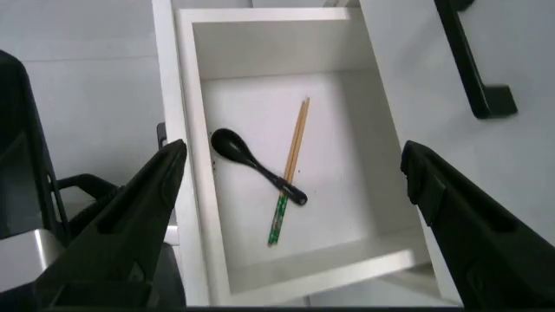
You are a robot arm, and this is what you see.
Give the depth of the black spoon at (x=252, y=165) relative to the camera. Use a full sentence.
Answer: From the viewpoint of this photo, the black spoon at (x=252, y=165) is 42.9 centimetres away.
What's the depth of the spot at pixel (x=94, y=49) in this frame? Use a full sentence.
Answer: The camera sees the spot at pixel (x=94, y=49) at a depth of 81.9 centimetres.
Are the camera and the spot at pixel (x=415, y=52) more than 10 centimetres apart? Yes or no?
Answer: yes
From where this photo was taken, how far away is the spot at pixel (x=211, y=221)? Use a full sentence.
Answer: In camera coordinates, the spot at pixel (x=211, y=221) has a depth of 27.4 centimetres.
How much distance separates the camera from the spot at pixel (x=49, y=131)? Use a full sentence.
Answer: Looking through the camera, the spot at pixel (x=49, y=131) is about 75.9 centimetres away.
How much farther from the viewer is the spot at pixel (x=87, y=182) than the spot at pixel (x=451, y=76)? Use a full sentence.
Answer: The offset in depth of the spot at pixel (x=87, y=182) relative to the spot at pixel (x=451, y=76) is 32.0 centimetres.
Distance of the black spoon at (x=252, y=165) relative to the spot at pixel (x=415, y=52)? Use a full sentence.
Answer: The spot at pixel (x=415, y=52) and the black spoon at (x=252, y=165) sit about 26.3 centimetres from each other.
